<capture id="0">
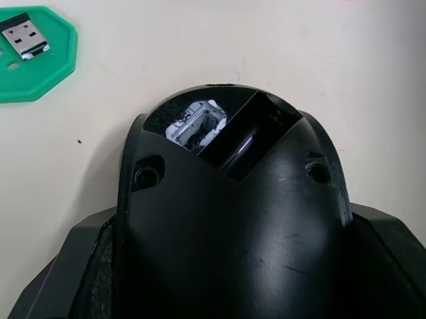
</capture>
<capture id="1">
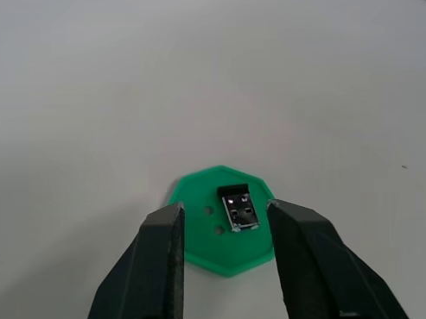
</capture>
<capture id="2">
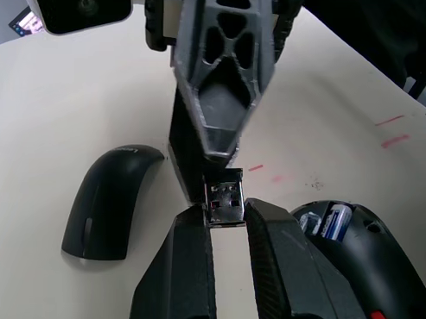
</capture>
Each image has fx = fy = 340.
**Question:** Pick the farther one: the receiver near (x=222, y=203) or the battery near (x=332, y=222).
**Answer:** The battery

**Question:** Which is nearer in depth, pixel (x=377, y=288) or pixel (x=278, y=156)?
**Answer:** Pixel (x=377, y=288)

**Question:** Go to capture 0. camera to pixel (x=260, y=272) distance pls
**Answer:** Approx. 76 mm

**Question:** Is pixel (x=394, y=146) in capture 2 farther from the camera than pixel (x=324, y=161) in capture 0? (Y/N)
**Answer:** Y

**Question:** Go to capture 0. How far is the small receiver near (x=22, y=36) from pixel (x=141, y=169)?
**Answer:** Approx. 94 mm

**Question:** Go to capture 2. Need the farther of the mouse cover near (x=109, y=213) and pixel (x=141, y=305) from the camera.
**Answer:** The mouse cover near (x=109, y=213)

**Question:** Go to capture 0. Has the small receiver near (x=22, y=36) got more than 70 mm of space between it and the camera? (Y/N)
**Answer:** Y

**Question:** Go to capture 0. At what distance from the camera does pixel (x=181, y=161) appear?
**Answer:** Approx. 85 mm

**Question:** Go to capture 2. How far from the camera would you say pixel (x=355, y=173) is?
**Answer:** Approx. 238 mm

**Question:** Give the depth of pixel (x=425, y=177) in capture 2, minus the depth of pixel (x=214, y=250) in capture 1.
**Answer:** 94 mm

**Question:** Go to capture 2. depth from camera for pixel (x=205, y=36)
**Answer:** Approx. 89 mm

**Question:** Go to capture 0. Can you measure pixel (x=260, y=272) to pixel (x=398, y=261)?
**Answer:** Approx. 28 mm

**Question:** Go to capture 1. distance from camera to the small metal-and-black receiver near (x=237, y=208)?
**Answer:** Approx. 140 mm

